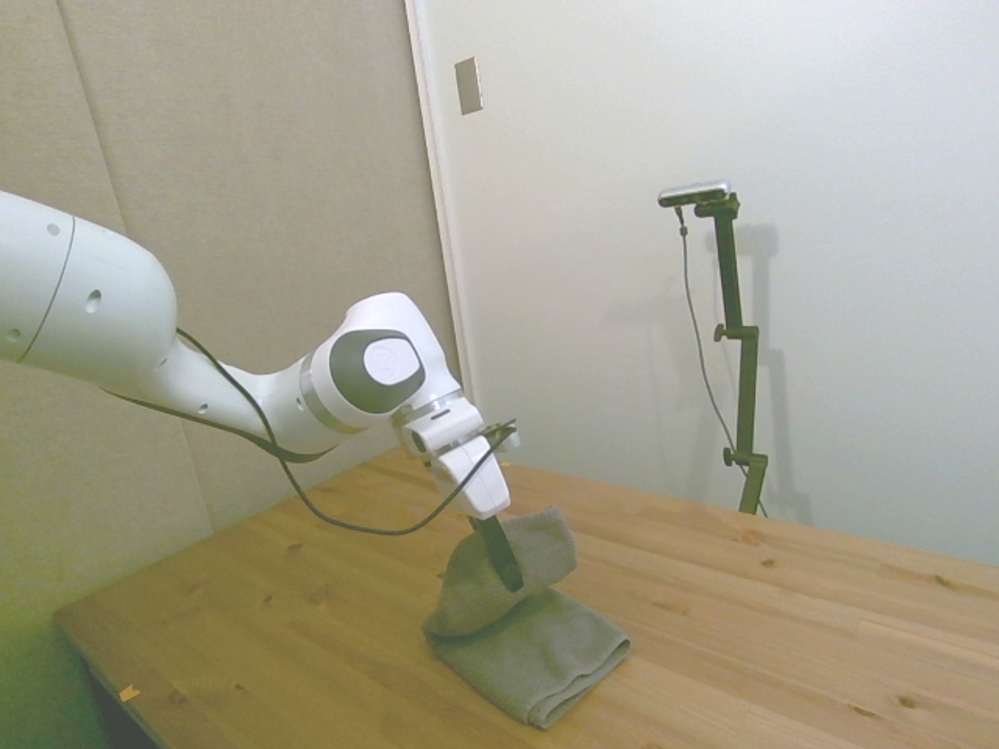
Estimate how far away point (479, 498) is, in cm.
58.4
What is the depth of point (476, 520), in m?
0.658
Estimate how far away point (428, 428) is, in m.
0.609
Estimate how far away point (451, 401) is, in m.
0.651
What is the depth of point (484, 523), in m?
0.661
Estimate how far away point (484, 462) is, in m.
0.593
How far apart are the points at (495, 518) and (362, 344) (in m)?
0.240
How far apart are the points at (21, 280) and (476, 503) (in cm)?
38.6
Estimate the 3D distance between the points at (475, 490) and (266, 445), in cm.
22.2
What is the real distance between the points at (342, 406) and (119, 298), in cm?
20.3
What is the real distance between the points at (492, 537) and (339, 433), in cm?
20.1
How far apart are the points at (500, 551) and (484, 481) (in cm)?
12.1
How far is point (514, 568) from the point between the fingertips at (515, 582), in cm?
2.0
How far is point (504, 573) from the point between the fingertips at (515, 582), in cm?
2.2
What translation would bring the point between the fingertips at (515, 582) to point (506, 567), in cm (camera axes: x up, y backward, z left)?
2.1, 1.1, 1.0
